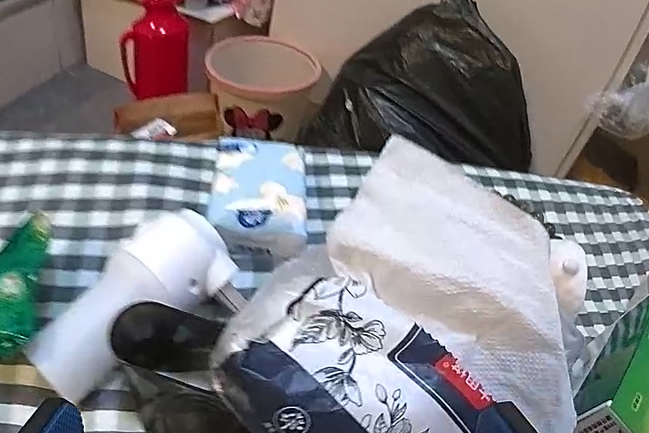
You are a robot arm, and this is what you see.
The real width of the small blue tissue packet seen at (256, 207) is roughly 5.1 centimetres.
Looking through the camera, the small blue tissue packet seen at (256, 207) is about 24.9 centimetres away.
The camera is separated from the white tissue seen at (445, 252) by 13.9 centimetres.
